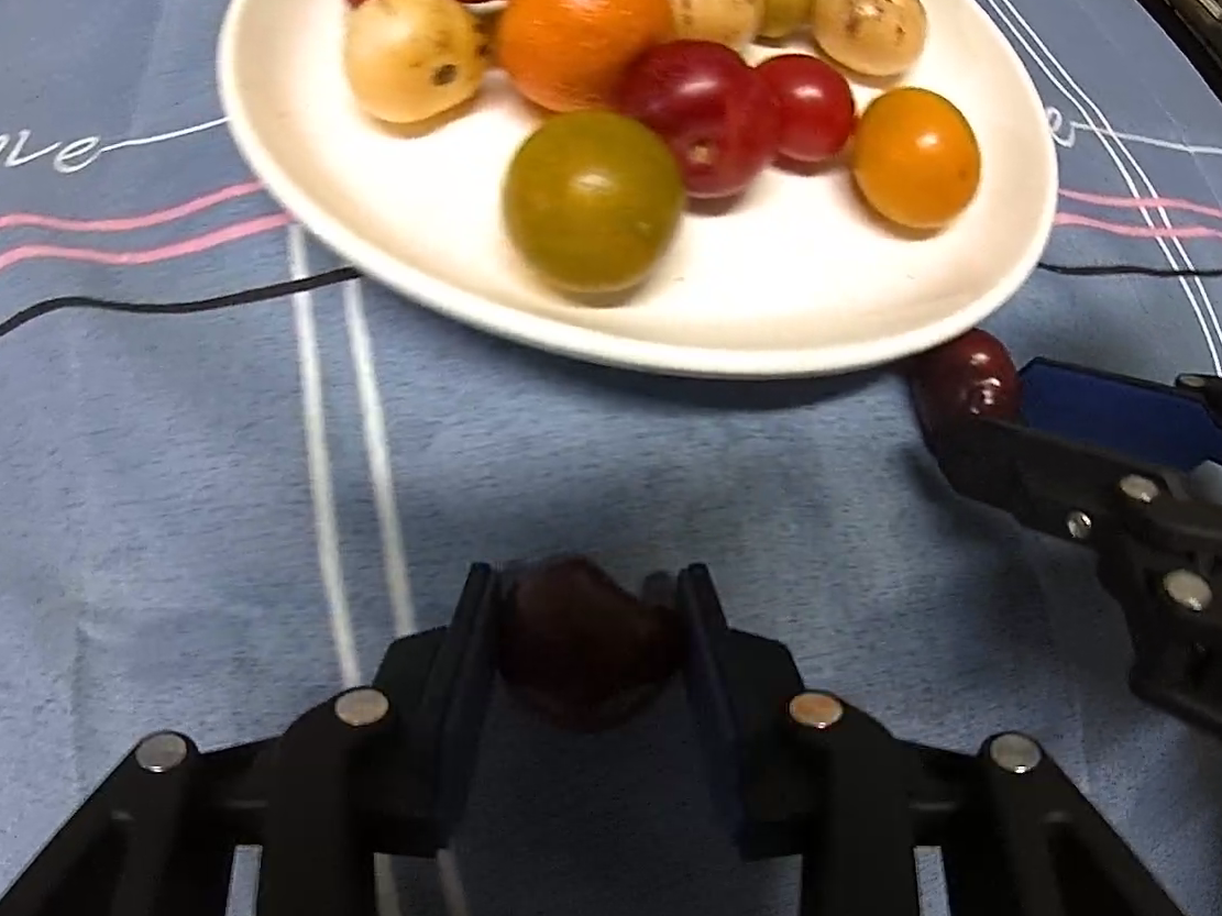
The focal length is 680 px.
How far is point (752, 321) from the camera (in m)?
0.150
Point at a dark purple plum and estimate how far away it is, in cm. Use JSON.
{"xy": [586, 647], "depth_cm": 10.4}
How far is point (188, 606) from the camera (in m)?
0.121
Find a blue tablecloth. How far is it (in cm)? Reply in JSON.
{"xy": [36, 482], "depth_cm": 12.5}
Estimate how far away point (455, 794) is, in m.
0.073
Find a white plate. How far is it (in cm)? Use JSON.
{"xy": [806, 306], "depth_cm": 15.6}
